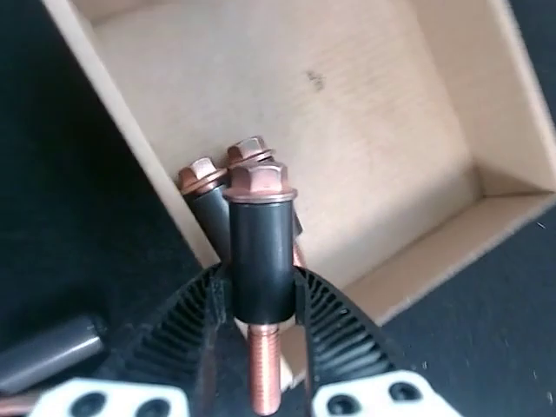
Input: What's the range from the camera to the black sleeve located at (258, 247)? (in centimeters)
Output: approx. 11.3 cm
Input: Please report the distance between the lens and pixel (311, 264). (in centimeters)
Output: approx. 19.6 cm
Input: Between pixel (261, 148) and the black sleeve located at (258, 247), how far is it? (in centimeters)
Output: approx. 7.2 cm
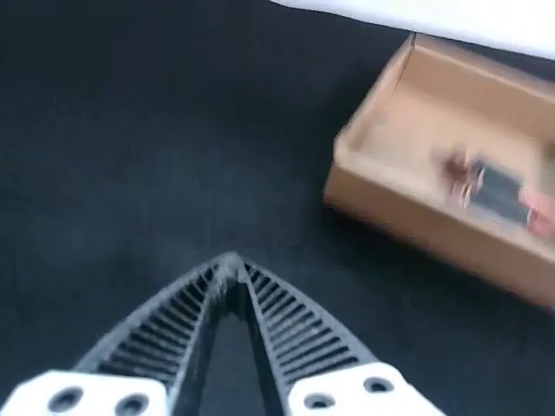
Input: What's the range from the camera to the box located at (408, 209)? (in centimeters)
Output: approx. 21.6 cm
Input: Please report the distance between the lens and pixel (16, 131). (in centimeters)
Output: approx. 26.1 cm
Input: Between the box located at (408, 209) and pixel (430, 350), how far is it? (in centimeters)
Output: approx. 7.3 cm
